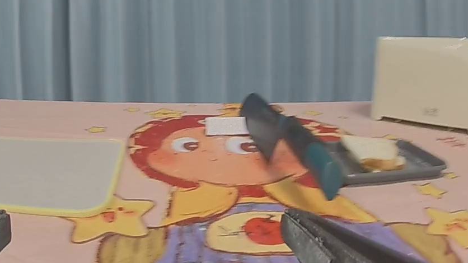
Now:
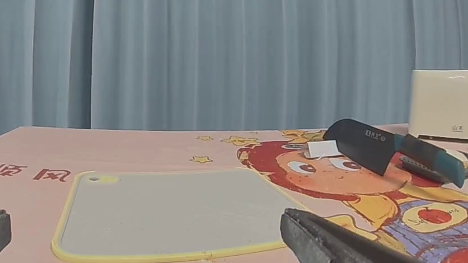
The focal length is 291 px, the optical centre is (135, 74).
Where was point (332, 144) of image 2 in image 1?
[241, 121]
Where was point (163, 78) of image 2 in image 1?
[141, 50]
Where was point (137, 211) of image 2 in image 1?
out of view
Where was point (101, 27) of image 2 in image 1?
[78, 3]
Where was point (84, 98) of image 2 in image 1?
[66, 72]
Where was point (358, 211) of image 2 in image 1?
[171, 202]
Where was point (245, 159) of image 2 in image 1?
[138, 132]
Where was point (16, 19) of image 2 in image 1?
[4, 0]
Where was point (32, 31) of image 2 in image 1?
[17, 11]
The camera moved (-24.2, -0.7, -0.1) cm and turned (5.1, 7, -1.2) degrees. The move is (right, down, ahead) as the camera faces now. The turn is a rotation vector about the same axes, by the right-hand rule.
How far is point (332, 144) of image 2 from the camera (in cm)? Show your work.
Same point in image 1: (241, 121)
Lens distortion: too large to triangulate
Estimated depth ≈ 44.6 cm
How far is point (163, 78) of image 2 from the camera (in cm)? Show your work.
Same point in image 1: (141, 50)
Lens distortion: small
Corrected for the turn = (141, 50) rotated by (-5.1, -7, 1.2) degrees = (106, 76)
Disparity in x = 106 - 163 = -57 px
Pixels from centre = 106 - 135 = -29 px
Depth = (focal length * move right - pixels from centre * move ahead) / disparity = (291 * (-24.2) - (-29) * (-0.1)) / (-57) = (-7042.2 - 2.9) / (-57) = -7045.1 / (-57) = 123.6 cm
